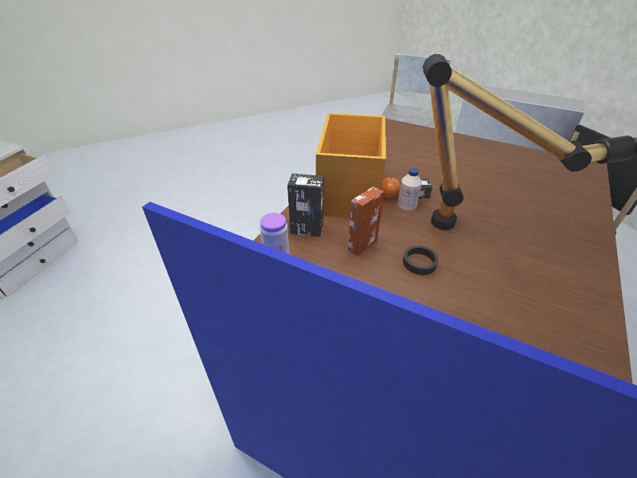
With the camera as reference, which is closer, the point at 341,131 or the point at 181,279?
the point at 181,279

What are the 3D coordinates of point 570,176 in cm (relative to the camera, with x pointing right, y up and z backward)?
(94.9, 23.5, -138.9)

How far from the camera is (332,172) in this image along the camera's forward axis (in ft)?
3.592

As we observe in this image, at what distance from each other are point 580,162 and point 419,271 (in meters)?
0.481

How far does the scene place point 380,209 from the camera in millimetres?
1026

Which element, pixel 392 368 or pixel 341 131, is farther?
pixel 341 131

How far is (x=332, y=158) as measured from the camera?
1.064 meters

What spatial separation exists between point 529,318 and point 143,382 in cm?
164.6

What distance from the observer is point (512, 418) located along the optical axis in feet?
1.847

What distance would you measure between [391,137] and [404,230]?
2.117ft

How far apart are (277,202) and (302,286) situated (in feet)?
7.376

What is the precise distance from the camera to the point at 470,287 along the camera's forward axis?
38.26 inches

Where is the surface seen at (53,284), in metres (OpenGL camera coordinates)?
(-1.572, -0.272, -2.191)

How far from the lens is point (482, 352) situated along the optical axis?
0.510 meters

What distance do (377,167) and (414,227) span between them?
0.236m

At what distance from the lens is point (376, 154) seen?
4.438 ft

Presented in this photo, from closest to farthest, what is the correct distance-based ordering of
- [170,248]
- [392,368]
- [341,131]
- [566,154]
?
1. [392,368]
2. [170,248]
3. [566,154]
4. [341,131]

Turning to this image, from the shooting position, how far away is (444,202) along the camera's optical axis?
1.086 m

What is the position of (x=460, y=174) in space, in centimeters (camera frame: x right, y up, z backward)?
(54.0, 24.6, -140.1)

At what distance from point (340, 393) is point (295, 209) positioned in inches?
20.33

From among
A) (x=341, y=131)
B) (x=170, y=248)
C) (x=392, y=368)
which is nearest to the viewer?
(x=392, y=368)

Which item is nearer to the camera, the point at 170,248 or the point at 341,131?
the point at 170,248

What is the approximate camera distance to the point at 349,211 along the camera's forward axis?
118.0 cm
